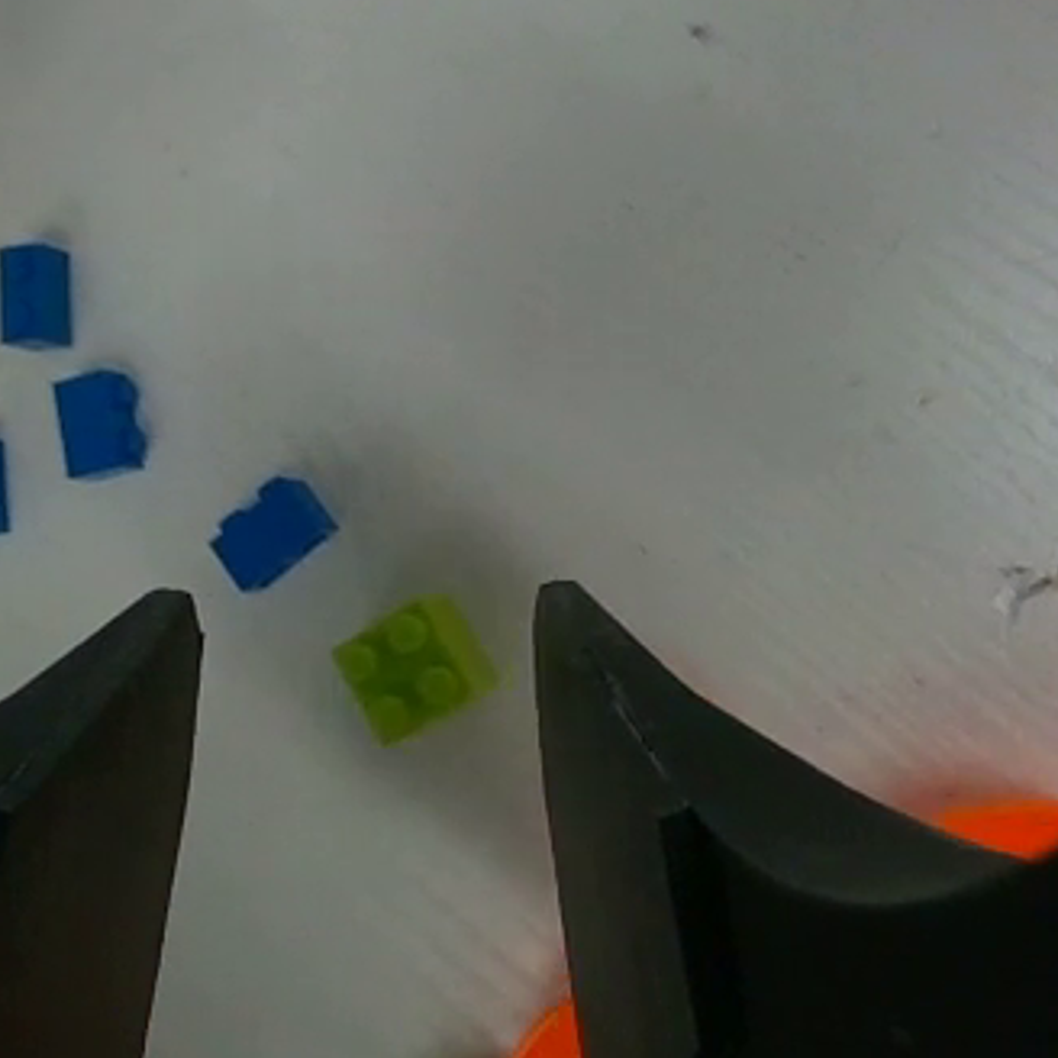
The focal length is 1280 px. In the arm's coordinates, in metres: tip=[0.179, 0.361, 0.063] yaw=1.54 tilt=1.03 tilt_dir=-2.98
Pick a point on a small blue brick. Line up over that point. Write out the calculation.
Small blue brick: pixel (285, 520)
Where the gripper would land: (437, 611)
Gap right in the picture ≈ -0.024 m
Gap up in the picture ≈ 0.014 m
Picture right, in the arm's axes = (cos(yaw), sin(yaw)) = (cos(1.54), sin(1.54)) = (0.031, 1.000)
Picture up, in the arm's axes = (-sin(yaw), cos(yaw)) = (-1.000, 0.031)
Move = gap right × picture right + gap up × picture up = -0.024 × (0.031, 1.000) + 0.014 × (-1.000, 0.031) = (-0.015, -0.024) m
Goal = tip + move = (0.179, 0.361) + (-0.015, -0.024) = (0.164, 0.337) m
Distance to move = √((-0.015)² + (-0.024)²) = 0.028 m
Lined up before the move (within 0.02 m)? 0.028 ≥ 0.02, so no
